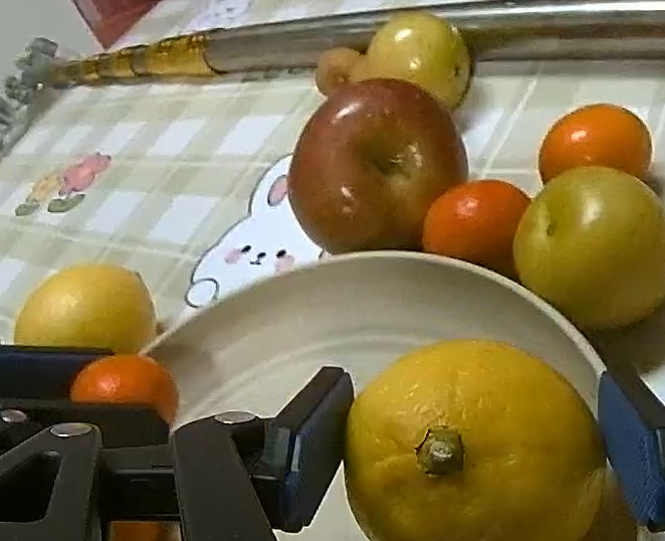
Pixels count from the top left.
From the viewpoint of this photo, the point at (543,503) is 4.7 in away.
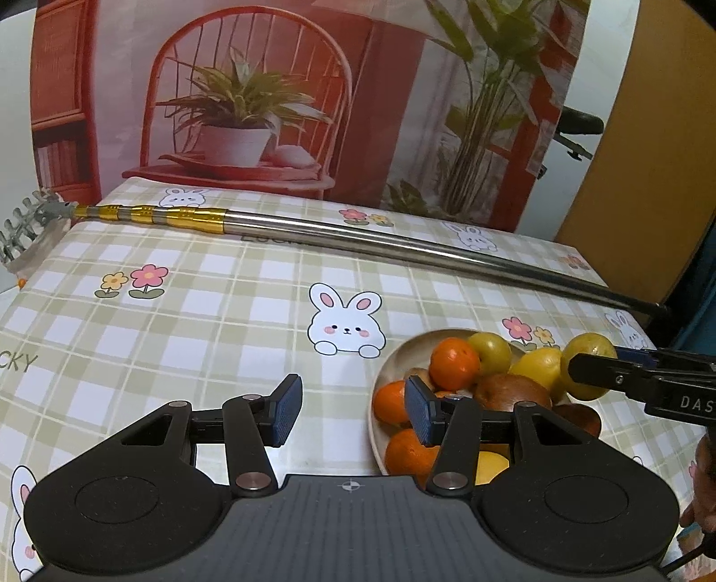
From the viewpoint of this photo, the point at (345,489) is 2.3 in away.
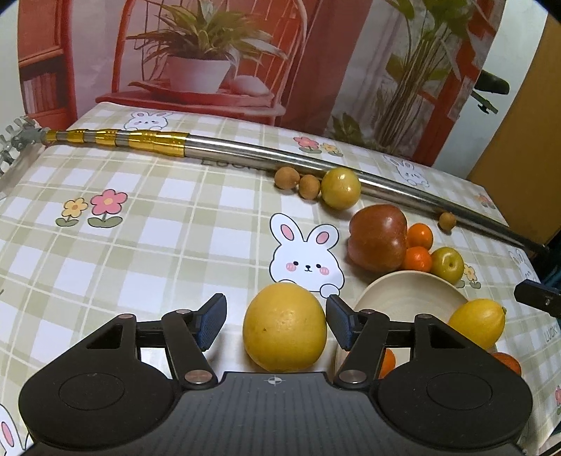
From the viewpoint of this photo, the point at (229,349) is 6.8 in away.
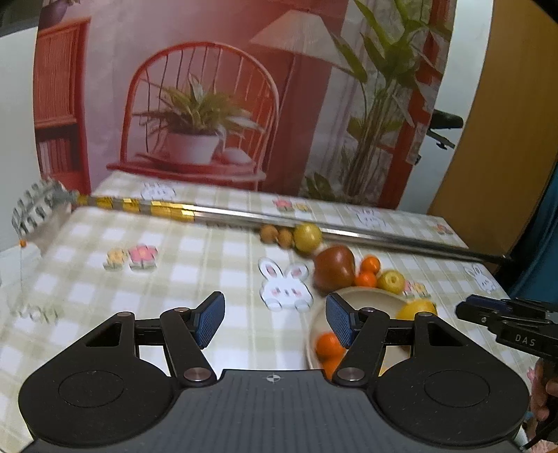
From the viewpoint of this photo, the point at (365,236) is 18.2 in away.
